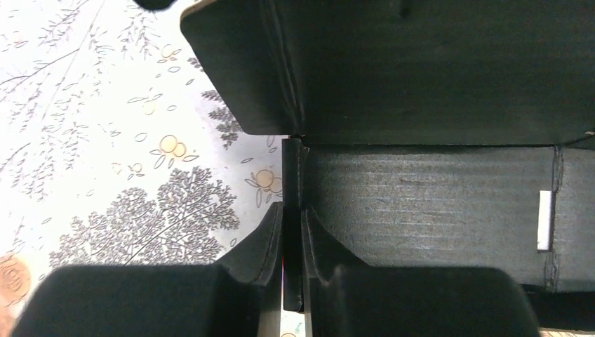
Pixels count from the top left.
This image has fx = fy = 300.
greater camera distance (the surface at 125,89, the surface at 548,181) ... The surface at 125,89.
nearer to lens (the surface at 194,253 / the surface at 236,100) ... The surface at 236,100.
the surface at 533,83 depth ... 93 millimeters.
